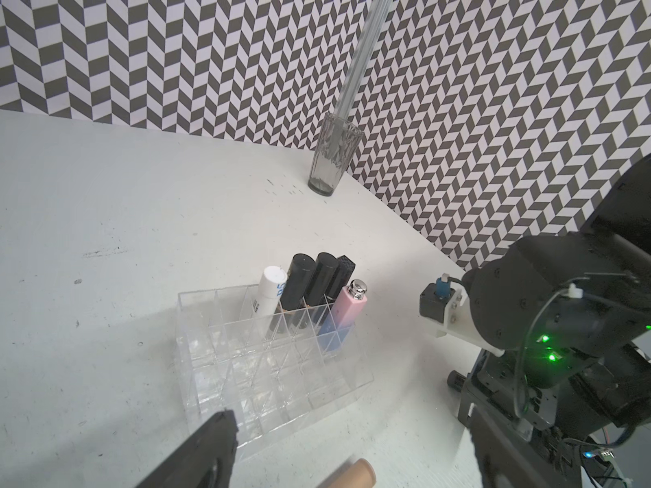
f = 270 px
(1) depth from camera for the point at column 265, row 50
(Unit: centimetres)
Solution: roughly 59.9 centimetres
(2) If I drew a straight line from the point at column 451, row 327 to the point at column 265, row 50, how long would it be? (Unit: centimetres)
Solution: roughly 61.5 centimetres
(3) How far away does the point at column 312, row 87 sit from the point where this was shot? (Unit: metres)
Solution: roughly 0.729 metres
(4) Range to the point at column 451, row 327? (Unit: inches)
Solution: roughly 10.5 inches
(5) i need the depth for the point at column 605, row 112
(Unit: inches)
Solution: roughly 18.7 inches
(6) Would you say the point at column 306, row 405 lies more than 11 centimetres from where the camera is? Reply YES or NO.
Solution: YES
